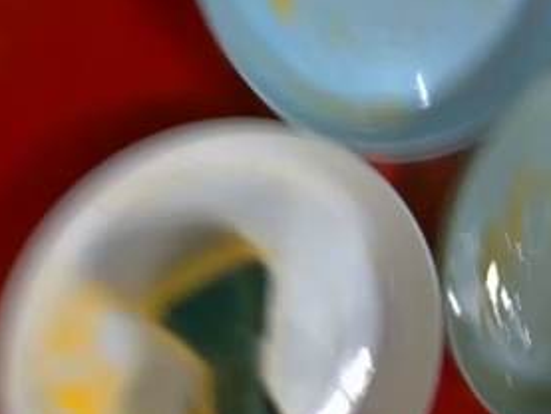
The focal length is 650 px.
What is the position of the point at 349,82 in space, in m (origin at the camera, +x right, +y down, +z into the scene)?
(0.028, -0.049, 0.272)

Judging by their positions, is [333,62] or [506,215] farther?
[506,215]

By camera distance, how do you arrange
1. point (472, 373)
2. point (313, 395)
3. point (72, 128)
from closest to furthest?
point (72, 128), point (313, 395), point (472, 373)

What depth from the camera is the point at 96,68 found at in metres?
0.234

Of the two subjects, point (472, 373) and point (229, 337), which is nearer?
point (229, 337)

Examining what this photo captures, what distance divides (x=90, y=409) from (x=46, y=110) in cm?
11.8

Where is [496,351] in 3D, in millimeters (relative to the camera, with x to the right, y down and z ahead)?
(105, 71, 328)

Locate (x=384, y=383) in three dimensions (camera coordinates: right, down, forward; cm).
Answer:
(4.9, 8.1, 30.0)

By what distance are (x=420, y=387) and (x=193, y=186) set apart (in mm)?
141

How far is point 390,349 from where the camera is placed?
30.0 cm

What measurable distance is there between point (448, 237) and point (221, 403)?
129 mm

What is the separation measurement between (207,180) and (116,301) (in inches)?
2.33

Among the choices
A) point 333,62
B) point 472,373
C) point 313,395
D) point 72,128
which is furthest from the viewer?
point 472,373

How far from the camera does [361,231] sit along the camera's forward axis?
0.284m

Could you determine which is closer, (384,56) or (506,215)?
(384,56)

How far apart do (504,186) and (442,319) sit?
0.068 meters

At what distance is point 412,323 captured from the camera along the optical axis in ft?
0.975

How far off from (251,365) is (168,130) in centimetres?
9.5

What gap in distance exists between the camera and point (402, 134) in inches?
10.96

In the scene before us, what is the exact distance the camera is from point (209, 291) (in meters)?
0.235

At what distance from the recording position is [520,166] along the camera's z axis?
317 mm

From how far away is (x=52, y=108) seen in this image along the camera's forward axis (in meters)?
0.228

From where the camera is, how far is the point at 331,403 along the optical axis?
293mm
